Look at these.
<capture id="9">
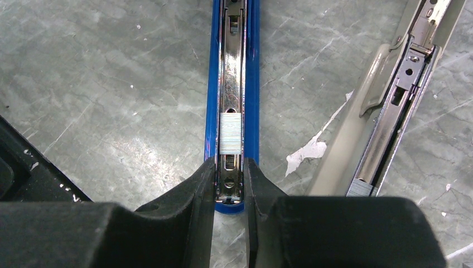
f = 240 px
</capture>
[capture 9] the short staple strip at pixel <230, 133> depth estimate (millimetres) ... 141
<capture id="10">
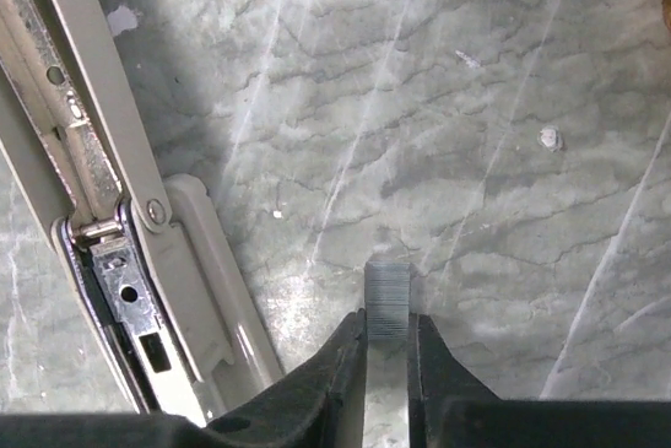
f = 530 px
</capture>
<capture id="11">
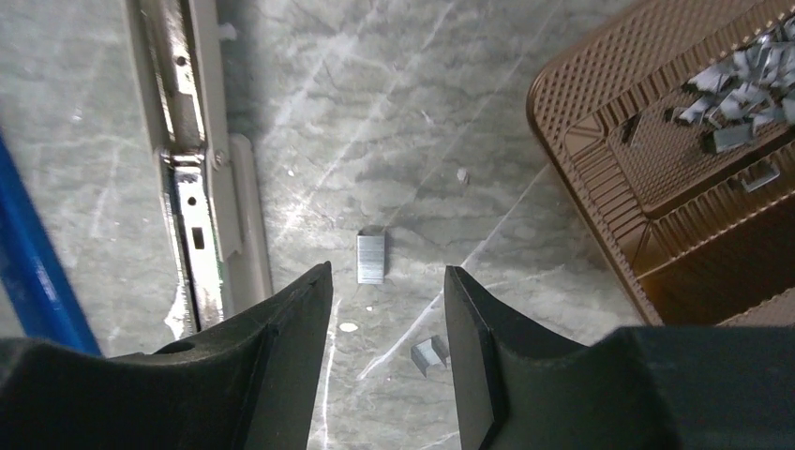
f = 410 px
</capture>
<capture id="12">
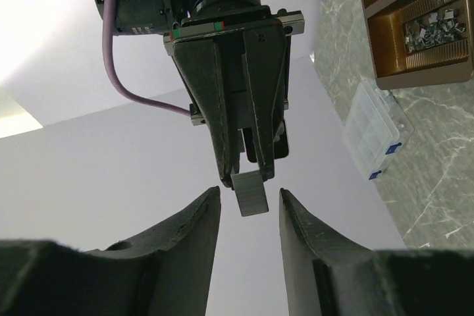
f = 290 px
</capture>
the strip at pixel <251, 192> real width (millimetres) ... 12
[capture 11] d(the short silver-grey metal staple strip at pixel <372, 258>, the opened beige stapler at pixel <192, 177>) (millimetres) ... 83
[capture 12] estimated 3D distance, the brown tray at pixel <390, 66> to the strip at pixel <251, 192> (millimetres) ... 446
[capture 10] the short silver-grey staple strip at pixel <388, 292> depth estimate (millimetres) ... 151
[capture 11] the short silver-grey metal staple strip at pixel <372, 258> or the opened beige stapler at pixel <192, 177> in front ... opened beige stapler
